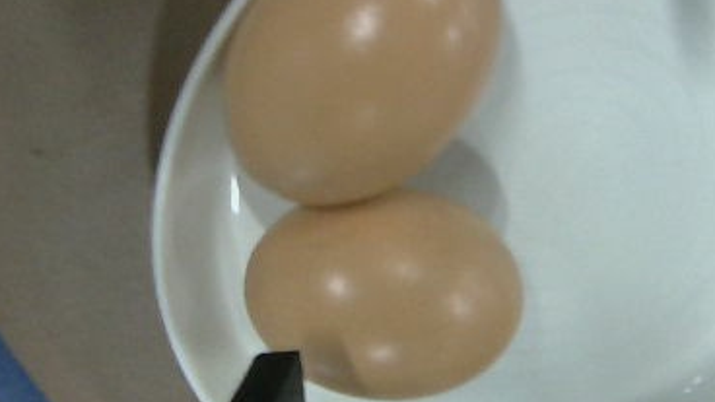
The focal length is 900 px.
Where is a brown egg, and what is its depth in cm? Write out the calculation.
Pixel: (395, 290)
Endpoints: (254, 321), (517, 273)
Size in the image = √((517 − 254)² + (321 − 273)²) = 267 px
Physical size ≈ 5.3 cm
Depth = focal length × physical size / size in the image = 900 × 5.3 / 267 = 17.9 cm
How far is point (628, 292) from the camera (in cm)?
23.2
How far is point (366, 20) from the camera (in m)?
0.147
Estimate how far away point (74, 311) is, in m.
0.193
